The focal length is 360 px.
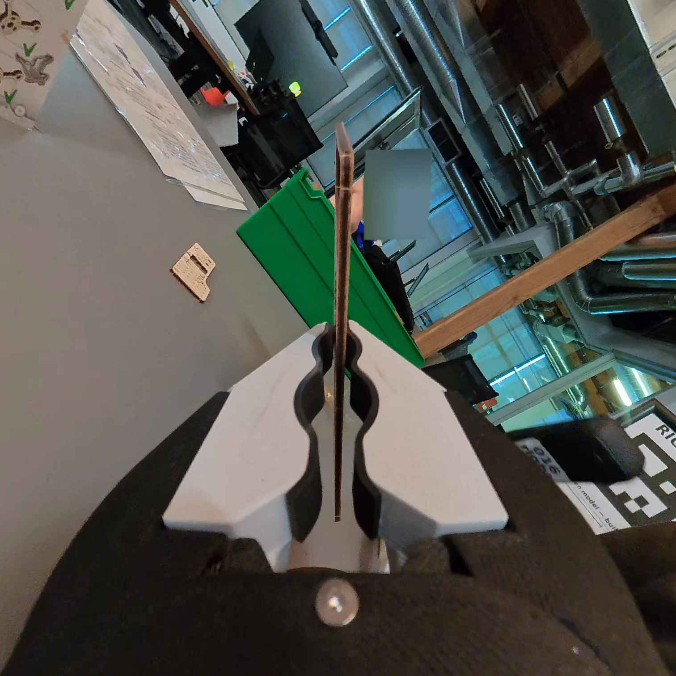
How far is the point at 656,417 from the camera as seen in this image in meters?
0.755

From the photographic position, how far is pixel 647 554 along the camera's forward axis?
0.312 meters

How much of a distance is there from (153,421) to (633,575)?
1.369 feet

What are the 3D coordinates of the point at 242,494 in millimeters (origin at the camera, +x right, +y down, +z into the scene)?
(-18, 30, 68)

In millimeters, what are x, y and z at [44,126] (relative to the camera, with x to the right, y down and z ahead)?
(-160, -115, 206)

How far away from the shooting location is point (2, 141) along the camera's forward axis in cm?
17.0

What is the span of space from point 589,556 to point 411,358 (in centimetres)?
42.6

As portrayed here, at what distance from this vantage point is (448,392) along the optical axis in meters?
0.094

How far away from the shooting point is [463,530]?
0.202 ft

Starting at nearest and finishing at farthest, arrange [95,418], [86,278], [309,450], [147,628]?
[147,628] → [309,450] → [95,418] → [86,278]

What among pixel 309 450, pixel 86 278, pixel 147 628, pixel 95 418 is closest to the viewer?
pixel 147 628

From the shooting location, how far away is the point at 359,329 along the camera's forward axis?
123mm

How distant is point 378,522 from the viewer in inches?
2.78

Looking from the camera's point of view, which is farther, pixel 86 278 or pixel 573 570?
pixel 86 278

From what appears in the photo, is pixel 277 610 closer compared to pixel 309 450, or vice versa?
pixel 277 610

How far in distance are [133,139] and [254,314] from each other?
16.9 cm

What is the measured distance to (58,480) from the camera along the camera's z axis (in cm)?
10.6

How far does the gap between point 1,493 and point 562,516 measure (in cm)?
13.2

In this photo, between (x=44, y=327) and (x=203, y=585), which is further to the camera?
(x=44, y=327)

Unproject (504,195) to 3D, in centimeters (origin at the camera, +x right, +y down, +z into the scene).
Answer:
(225.3, -191.5, 495.2)

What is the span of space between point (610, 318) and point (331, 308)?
4731mm

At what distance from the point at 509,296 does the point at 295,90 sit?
3.926m

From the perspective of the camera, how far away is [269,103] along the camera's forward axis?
122.77 inches
